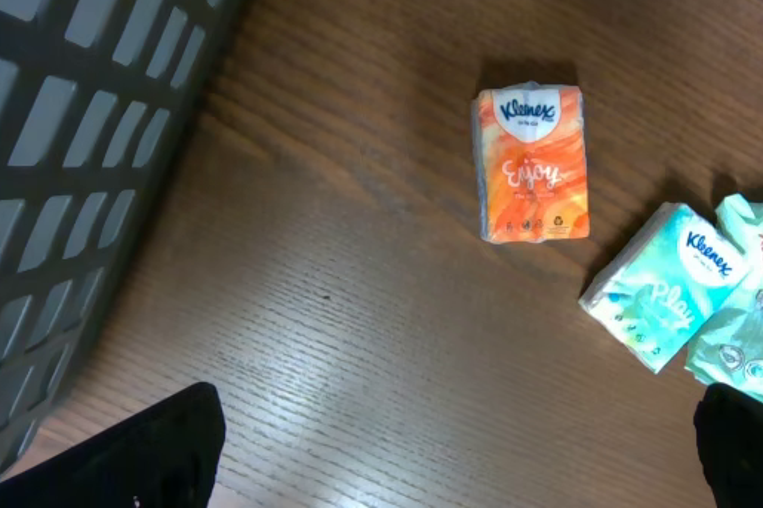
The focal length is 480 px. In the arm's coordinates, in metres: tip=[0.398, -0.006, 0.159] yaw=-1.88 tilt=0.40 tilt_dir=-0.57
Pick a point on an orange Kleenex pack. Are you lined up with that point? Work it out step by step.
Orange Kleenex pack: pixel (531, 163)
Spot straight below the gripper: (419, 284)
Offset right in the image ~ 0.053 m
Offset up in the image ~ 0.062 m
Image right, in the arm's axes = (cos(yaw), sin(yaw)) = (cos(-1.88), sin(-1.88)) = (-0.304, -0.953)
Image up, in the arm's axes = (-sin(yaw), cos(yaw)) = (0.953, -0.304)
Move = offset right * image right + offset up * image up = 0.053 * (-0.304, -0.953) + 0.062 * (0.953, -0.304) = (0.043, -0.069) m
Target = tip + move = (0.398, -0.006) + (0.043, -0.069) = (0.441, -0.075) m
Distance to move = sqrt(0.043**2 + (-0.069)**2) = 0.081 m
Lined up (within 0.02 m)? 0.081 >= 0.02, so no
